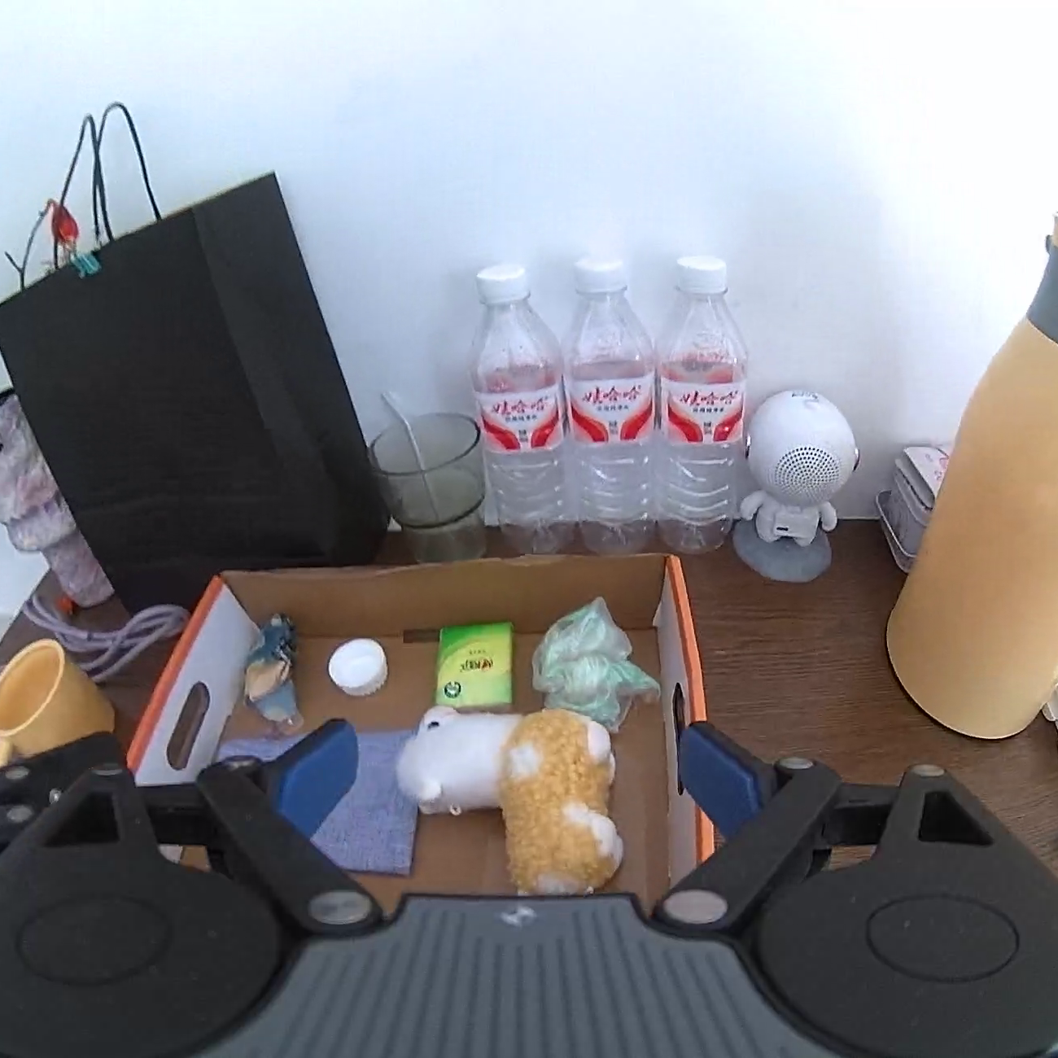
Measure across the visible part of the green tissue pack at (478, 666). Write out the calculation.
Physical span ~ 5.0 cm
Opposite edges: (437, 666), (512, 666)
Span in the image = 512 - 437 = 75 px
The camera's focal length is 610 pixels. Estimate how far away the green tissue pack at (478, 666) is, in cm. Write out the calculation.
Depth = focal length * physical span / span in the image = 610 * 5.0 / 75 = 40.7 cm
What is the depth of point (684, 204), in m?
0.325
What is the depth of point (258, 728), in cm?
39.8
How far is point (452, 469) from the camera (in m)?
0.417
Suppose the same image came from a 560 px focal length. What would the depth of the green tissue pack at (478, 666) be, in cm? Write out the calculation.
Depth = focal length * physical span / span in the image = 560 * 5.0 / 75 = 37.3 cm
